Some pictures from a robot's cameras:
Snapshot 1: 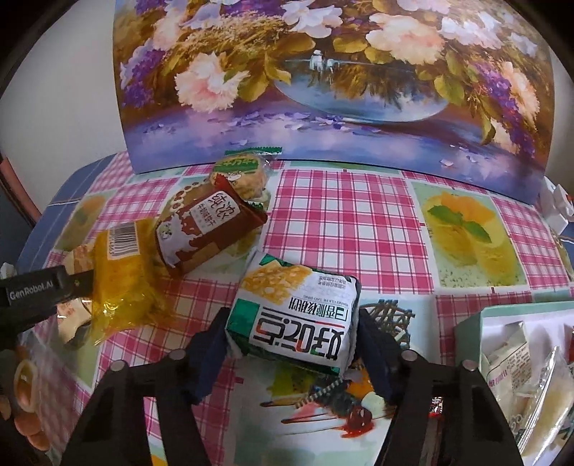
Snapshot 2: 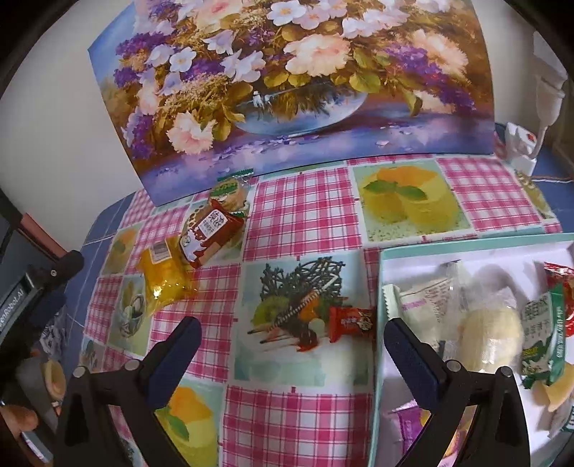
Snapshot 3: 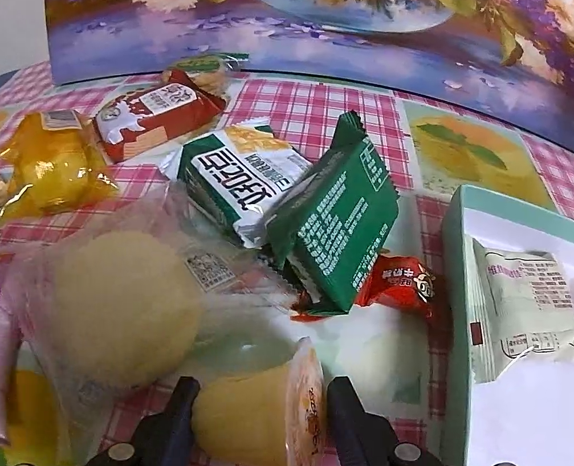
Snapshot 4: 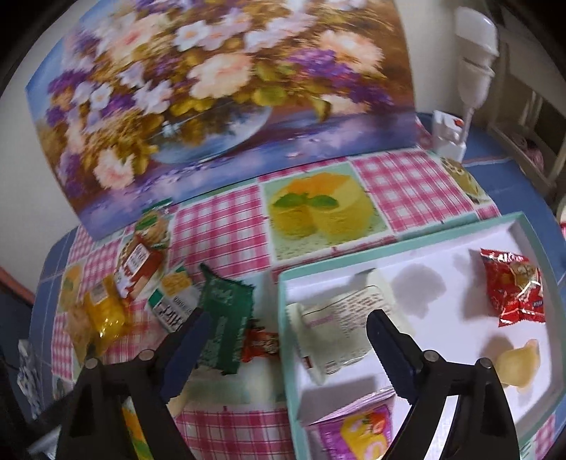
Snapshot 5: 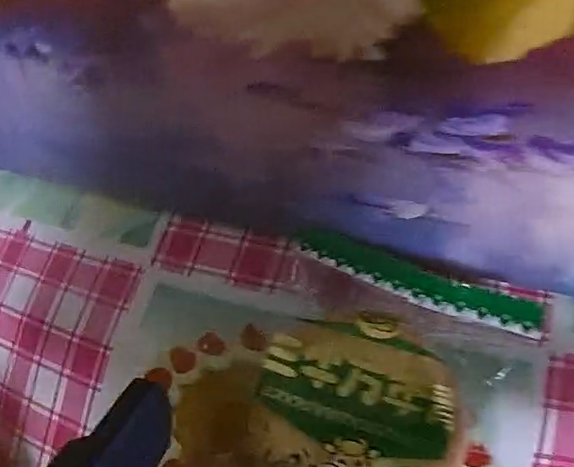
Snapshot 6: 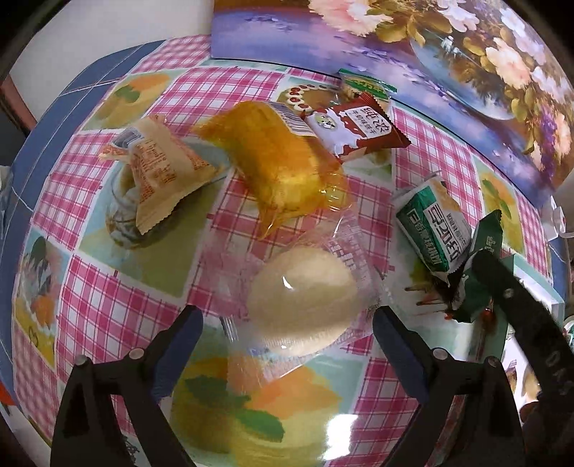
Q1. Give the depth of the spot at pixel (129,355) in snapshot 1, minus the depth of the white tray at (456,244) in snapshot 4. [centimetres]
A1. -5.1 centimeters.

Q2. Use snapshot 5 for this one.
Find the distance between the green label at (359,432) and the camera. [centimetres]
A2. 10.4 centimeters.

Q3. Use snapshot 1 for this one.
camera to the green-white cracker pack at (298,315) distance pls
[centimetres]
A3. 10.3 centimeters.

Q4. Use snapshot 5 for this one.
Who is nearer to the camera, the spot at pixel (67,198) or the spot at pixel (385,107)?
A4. The spot at pixel (385,107).

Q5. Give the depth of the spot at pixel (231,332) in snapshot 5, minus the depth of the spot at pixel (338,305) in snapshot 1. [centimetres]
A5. 4.3 centimeters.

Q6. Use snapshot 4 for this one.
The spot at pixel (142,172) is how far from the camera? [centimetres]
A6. 24.6 centimeters.

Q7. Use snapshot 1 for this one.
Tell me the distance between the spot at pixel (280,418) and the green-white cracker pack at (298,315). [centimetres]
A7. 6.2 centimeters.

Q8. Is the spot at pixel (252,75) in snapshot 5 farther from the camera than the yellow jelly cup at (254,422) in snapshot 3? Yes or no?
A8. Yes.

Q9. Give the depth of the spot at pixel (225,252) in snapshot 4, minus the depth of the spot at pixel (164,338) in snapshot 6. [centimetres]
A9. 15.1 centimeters.

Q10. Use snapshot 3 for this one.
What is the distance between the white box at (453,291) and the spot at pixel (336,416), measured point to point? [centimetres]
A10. 7.6 centimeters.

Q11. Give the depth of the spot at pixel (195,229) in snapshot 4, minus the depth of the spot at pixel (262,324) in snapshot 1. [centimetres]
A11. 15.3 centimeters.

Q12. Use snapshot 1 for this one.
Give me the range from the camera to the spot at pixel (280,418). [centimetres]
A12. 9.6 centimeters.

